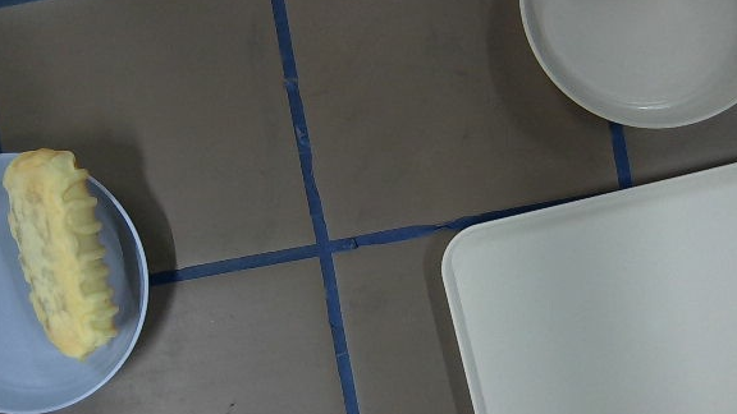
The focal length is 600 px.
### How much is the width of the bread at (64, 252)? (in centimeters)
Maybe 6.1 centimeters.

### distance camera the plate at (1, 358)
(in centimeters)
About 47.5 centimeters from the camera.

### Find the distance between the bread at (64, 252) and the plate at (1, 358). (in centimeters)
My estimate is 13.6 centimeters.

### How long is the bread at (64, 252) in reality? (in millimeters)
Maybe 154 millimeters.

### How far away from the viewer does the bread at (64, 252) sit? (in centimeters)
Estimated at 41.2 centimeters.

